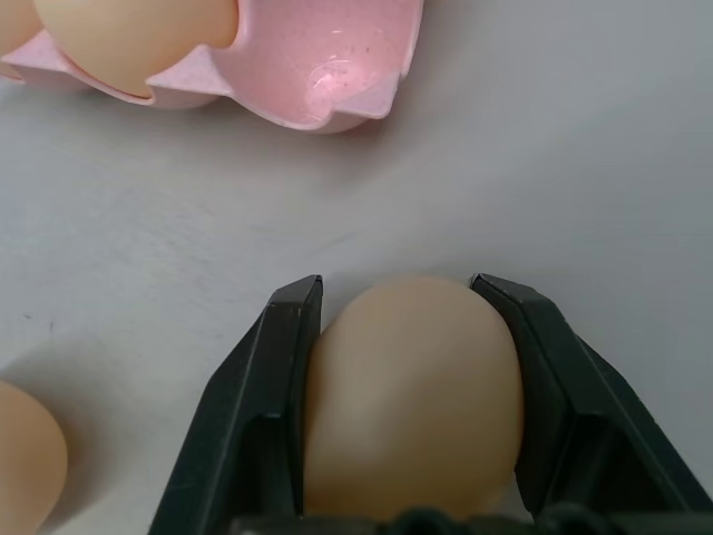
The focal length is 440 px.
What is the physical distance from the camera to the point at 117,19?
0.095 metres

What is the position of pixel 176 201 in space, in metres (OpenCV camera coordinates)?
(-0.050, -0.019, 0.122)

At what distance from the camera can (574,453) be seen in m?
0.064

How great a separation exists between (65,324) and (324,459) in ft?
0.288

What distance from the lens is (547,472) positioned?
2.62 inches

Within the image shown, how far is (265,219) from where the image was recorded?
0.115 meters

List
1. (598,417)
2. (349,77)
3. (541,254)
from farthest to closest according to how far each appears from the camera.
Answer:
(349,77)
(541,254)
(598,417)

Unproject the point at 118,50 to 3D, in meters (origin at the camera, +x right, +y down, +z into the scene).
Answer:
(-0.054, -0.050, 0.098)

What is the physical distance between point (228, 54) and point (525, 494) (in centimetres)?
11.2

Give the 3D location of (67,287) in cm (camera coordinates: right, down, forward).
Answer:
(-7.9, 0.4, 11.9)

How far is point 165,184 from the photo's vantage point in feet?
0.408

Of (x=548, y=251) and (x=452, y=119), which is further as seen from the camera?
(x=452, y=119)

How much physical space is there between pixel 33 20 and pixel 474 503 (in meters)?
0.146

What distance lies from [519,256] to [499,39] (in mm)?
67

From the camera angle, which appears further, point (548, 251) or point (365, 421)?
point (548, 251)

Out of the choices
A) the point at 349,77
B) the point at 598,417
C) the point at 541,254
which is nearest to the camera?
the point at 598,417

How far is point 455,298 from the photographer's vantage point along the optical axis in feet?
0.258

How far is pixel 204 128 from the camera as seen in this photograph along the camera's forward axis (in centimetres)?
12.9

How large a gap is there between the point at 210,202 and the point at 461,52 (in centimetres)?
8.2

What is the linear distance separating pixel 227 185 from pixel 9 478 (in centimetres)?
8.0

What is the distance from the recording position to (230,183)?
0.396ft

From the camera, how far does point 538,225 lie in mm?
99
